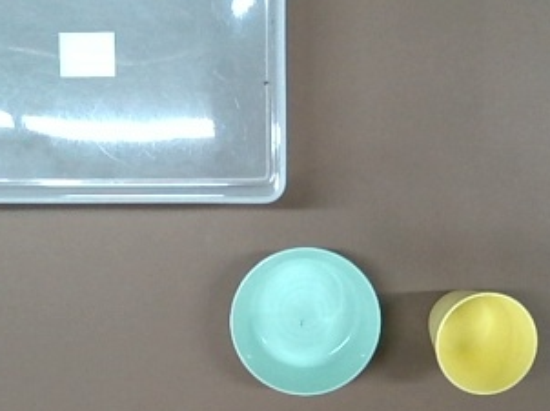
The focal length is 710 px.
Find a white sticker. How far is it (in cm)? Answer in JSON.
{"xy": [86, 51], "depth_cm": 57.6}
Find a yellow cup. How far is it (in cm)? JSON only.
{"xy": [483, 331], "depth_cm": 58.6}
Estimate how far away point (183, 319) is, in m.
0.601
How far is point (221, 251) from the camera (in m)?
0.596
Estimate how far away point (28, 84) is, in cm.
57.8
